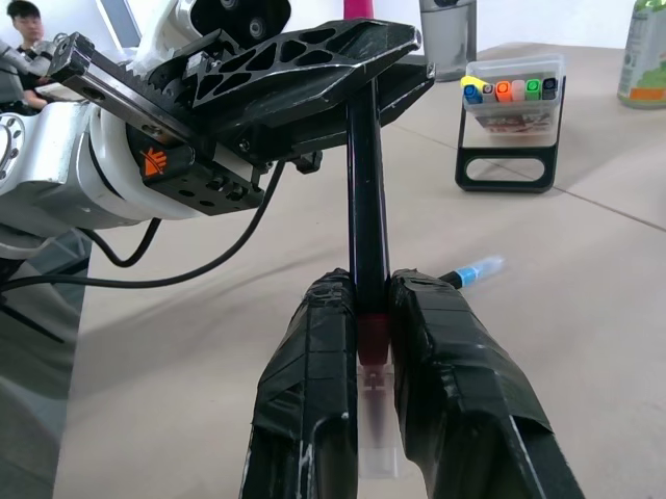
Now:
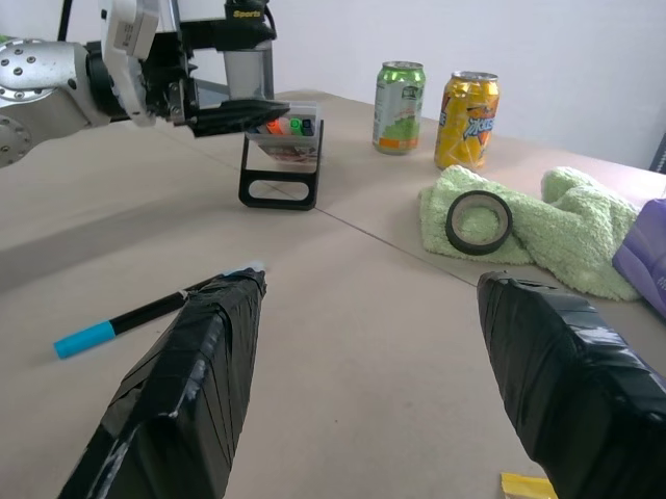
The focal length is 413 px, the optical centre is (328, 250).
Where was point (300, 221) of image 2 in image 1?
[538, 207]
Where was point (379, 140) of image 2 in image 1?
[630, 92]
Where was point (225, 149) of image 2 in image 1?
[429, 125]
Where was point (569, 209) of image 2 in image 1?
out of view
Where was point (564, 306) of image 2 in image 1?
on the gripper
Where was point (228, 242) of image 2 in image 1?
[452, 234]
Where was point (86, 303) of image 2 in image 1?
hidden
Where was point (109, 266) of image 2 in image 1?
[332, 261]
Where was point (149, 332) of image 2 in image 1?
hidden
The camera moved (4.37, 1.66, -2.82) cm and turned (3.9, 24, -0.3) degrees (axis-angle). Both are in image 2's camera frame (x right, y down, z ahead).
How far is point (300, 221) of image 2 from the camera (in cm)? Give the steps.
Same point in image 1: (538, 207)
Lens distortion: small
Corrected for the turn = (538, 207) rotated by (-3.9, -24, 0.3) degrees = (349, 239)
Shift in x = 349 − 300 = 49 px
Pixels from centre = 349 − 328 = 21 px
Depth = (focal length × move right − pixels from centre × move ahead) / shift = (413 × 4.37 − 21 × (-2.82)) / 49 = (1804.81 − (-59.22)) / 49 = 1864.03 / 49 = 38.0 cm
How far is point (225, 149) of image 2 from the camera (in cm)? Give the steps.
Same point in image 1: (429, 125)
Lens distortion: small
Corrected for the turn = (429, 125) rotated by (-3.9, -24, 0.3) degrees = (254, 157)
Shift in x = 254 − 225 = 29 px
Pixels from centre = 254 − 328 = -74 px
Depth = (focal length × move right − pixels from centre × move ahead) / shift = (413 × 4.37 − (-74) × (-2.82)) / 29 = (1804.81 − 208.68) / 29 = 1596.13 / 29 = 55.0 cm
